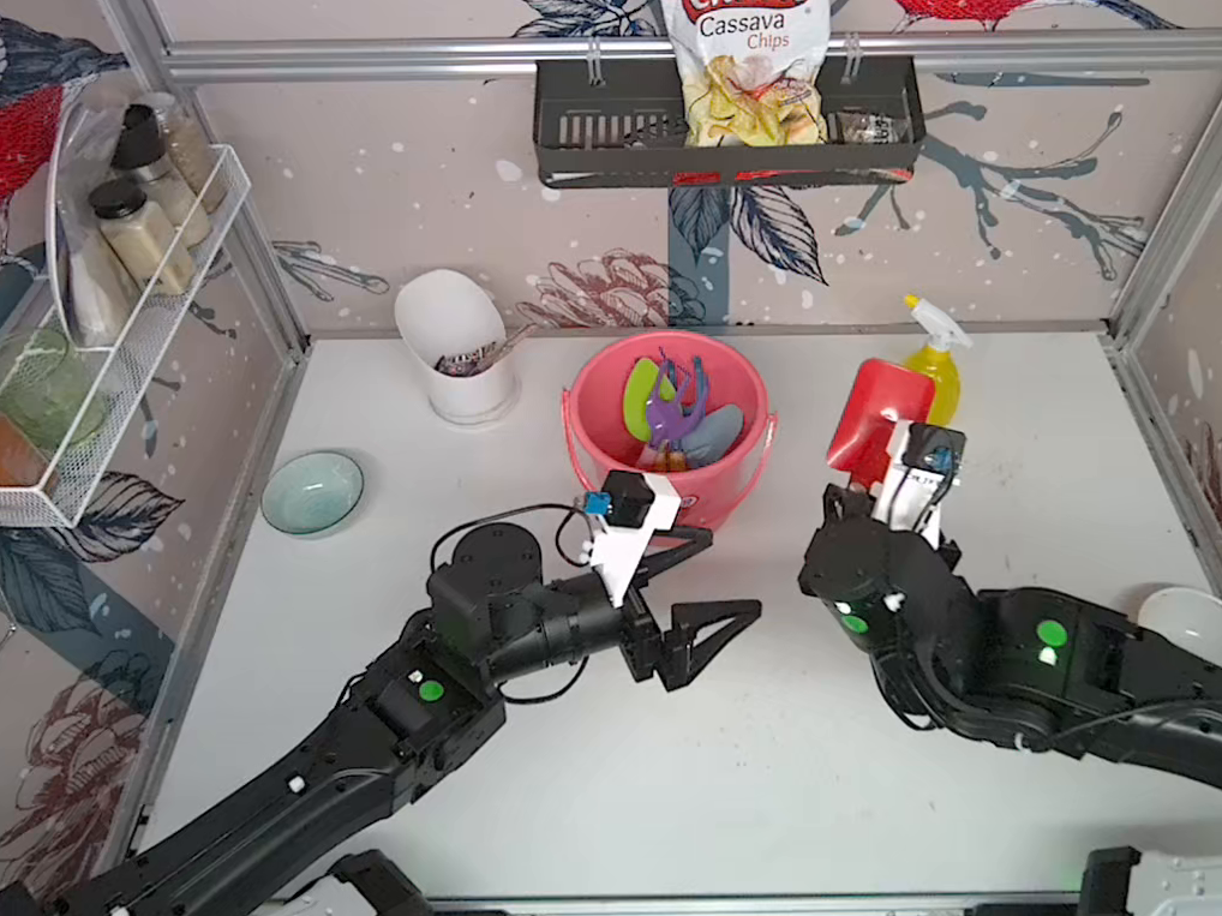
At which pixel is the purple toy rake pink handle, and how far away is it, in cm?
(677, 402), 98.3 cm
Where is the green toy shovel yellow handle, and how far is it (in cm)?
(635, 395), 99.8 cm
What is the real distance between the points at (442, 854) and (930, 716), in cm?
53.4
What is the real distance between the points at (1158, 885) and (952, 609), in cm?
32.3
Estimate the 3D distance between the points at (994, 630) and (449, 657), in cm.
35.0
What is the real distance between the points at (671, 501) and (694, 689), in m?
0.141
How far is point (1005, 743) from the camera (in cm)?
47.6
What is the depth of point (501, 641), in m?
0.571
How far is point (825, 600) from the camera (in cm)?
49.5
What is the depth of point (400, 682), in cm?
56.5
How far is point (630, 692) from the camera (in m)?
0.909
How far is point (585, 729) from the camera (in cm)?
89.6
